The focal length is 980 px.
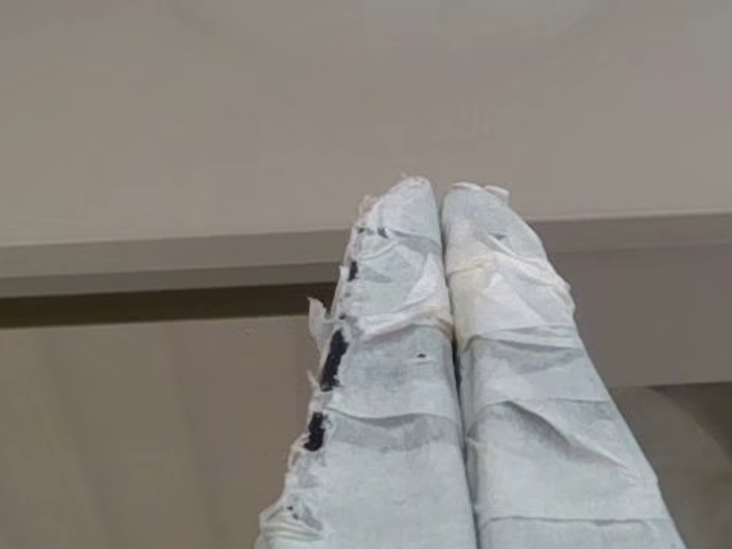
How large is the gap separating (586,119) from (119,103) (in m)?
0.177

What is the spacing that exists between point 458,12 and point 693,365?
178 mm

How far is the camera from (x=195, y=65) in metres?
0.398

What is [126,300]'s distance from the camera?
13.56 inches

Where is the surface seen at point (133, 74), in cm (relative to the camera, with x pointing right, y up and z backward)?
(-9.3, 8.0, -39.4)

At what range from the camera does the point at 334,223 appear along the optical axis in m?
0.325

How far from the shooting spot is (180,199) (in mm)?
335

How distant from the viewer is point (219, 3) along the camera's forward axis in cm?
43.5

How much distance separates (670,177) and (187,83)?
7.32 inches

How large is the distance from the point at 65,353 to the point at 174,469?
0.074 m

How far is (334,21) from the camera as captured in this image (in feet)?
1.391

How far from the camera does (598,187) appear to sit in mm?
339

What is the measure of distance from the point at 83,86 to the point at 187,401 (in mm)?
130

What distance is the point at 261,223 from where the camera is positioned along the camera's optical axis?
1.065 ft

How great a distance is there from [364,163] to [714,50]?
6.35 inches

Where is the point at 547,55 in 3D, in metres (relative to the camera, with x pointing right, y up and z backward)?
(0.073, 0.089, -0.403)

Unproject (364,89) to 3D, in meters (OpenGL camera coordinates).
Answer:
(-0.001, 0.072, -0.384)

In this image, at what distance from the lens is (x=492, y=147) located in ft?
1.172
